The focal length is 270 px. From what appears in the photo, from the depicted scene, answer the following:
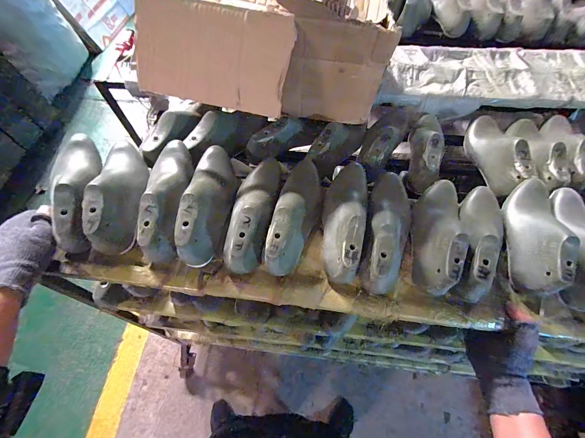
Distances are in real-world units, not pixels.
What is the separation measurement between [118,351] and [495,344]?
1498 millimetres

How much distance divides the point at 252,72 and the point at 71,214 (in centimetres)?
35.9

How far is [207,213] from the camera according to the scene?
0.428 metres

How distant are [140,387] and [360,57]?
59.23 inches

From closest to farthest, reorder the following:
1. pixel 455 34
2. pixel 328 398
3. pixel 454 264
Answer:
pixel 454 264
pixel 455 34
pixel 328 398

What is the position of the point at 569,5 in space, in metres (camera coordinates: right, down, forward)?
(0.868, -0.672, 0.861)

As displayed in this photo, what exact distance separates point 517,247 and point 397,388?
1.083 metres

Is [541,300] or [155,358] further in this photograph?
[155,358]

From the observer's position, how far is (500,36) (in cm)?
89.2

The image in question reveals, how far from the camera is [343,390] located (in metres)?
1.259

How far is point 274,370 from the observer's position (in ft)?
4.210

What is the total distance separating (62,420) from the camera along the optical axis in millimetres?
1150

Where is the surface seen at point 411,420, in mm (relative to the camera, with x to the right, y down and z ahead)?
(524, 891, 1213)

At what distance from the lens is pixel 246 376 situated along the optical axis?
126.3cm

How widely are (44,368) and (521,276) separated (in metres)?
1.733

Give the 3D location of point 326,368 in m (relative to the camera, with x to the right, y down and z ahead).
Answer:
(0.158, 0.702, 1.286)

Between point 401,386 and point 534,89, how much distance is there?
1.239 m

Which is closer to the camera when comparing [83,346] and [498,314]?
[498,314]

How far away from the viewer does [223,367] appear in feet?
4.122

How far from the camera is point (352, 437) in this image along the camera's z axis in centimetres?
119.5

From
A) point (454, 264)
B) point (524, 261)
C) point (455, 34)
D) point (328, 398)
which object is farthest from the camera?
point (328, 398)

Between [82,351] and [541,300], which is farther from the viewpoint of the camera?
[82,351]

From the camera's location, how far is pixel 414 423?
1.207m
